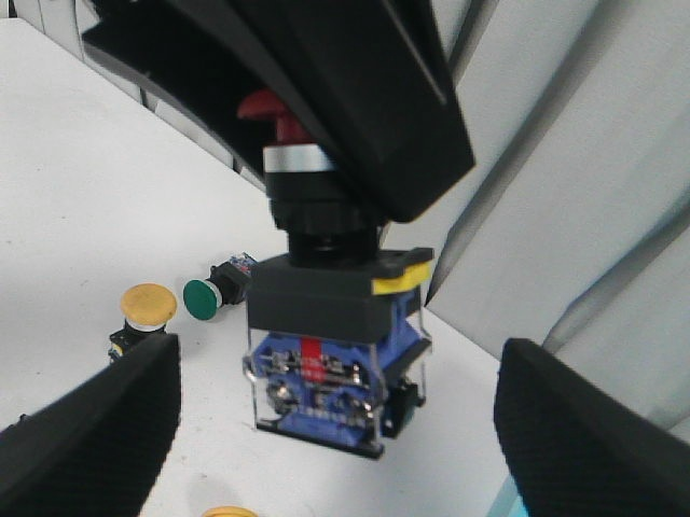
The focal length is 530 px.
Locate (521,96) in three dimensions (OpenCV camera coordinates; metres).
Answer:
(0.146, -0.122, 0.433)

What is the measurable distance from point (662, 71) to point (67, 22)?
759 mm

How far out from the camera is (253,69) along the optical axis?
96 mm

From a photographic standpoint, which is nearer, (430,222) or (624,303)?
(624,303)

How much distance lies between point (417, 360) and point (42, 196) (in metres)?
0.524

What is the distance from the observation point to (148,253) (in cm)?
53.0

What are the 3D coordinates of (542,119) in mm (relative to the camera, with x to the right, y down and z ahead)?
(169, -107, 449)

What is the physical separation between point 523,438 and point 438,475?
1.242ft

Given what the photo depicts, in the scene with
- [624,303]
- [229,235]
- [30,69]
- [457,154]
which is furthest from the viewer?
[30,69]

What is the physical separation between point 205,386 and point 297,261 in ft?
1.141

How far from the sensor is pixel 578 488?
3.28 inches

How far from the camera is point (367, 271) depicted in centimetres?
11.5

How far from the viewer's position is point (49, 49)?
77.1 centimetres

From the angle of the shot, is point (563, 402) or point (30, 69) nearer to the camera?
point (563, 402)

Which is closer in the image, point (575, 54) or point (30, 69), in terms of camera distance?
point (575, 54)

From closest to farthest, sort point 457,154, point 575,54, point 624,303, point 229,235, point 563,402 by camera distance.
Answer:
point 563,402, point 457,154, point 575,54, point 624,303, point 229,235

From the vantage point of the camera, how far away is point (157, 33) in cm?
11.8

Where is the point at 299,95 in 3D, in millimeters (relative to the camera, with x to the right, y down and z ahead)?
(-8, -27, 95)

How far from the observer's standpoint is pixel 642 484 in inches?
2.62

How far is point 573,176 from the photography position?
1.416 ft

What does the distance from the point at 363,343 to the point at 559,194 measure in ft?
1.236

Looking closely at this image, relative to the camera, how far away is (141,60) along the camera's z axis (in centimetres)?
12.0

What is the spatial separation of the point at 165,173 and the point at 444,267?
347 millimetres
